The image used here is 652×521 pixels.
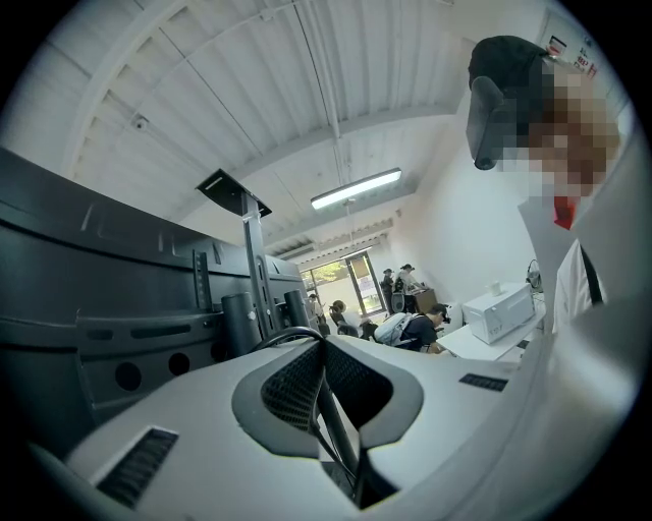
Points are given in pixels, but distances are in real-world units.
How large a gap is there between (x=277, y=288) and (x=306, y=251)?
12.229 feet

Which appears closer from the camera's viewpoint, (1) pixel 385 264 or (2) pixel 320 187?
(2) pixel 320 187

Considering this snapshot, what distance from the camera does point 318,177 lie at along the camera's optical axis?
2066mm

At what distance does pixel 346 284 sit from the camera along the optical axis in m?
4.832

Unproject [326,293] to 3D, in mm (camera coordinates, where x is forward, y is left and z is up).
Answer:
(4869, -83, -1211)

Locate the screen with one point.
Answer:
[92, 266]

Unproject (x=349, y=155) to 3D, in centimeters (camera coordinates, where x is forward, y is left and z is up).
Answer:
(178.8, -34.0, 132.1)

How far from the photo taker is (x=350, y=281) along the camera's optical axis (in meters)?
4.834

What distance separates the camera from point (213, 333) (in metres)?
0.195

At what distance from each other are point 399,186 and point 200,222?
3709 millimetres

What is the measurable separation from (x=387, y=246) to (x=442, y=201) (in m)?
2.685

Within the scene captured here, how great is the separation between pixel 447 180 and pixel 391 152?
1068mm

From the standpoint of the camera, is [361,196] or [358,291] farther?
[358,291]

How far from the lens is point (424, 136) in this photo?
1.607 metres

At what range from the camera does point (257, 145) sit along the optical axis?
1285 mm

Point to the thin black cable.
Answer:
(289,334)

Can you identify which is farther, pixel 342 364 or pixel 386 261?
pixel 386 261

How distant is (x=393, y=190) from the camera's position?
2999mm

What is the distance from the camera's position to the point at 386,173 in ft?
5.631
